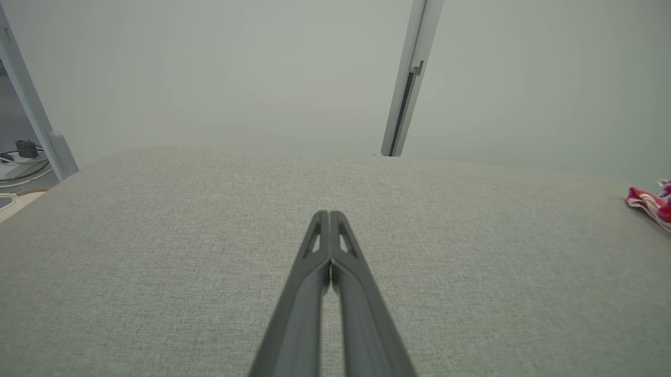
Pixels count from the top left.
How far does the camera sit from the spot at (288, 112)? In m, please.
0.721 metres.
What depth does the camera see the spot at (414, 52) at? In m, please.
That's 0.648 metres.
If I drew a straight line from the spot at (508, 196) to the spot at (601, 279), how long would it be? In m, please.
Approximately 0.150 metres.
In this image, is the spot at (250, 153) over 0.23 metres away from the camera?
Yes.
